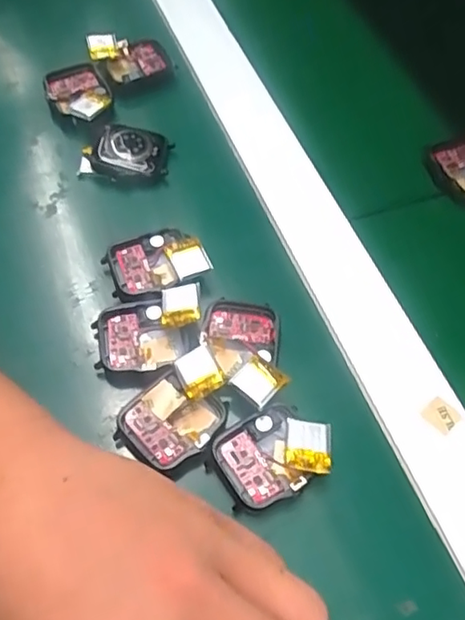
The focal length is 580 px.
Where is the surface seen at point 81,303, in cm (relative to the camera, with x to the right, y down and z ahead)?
(-7.9, -0.4, 29.4)

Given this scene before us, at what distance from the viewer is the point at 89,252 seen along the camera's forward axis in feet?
1.019

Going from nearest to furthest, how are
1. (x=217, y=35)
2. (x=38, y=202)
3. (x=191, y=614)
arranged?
(x=191, y=614), (x=38, y=202), (x=217, y=35)

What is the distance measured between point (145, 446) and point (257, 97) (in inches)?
18.61

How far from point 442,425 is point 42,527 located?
18.4 cm

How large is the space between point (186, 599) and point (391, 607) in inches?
4.28

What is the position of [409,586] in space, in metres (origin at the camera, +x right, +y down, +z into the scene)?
(0.071, 0.112, 0.240)

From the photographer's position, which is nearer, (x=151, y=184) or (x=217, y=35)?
(x=151, y=184)

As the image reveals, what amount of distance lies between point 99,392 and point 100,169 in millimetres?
137

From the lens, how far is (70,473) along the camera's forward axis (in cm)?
20.0

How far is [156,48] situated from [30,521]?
314 millimetres

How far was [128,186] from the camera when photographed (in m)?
0.337

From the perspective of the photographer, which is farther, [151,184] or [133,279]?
[151,184]

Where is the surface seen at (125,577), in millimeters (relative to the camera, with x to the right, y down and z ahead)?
(-32, 80, 170)

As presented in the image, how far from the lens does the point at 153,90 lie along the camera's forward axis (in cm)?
37.7

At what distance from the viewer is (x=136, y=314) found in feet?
0.936

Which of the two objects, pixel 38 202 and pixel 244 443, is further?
pixel 38 202

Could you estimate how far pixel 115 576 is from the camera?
17.1 centimetres

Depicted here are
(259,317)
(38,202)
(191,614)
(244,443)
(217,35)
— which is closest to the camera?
(191,614)

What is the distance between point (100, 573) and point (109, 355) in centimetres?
11.9

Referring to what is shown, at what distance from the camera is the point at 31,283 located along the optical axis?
29.7 centimetres

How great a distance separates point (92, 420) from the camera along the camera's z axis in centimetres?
26.5

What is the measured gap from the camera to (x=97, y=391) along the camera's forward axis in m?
0.274
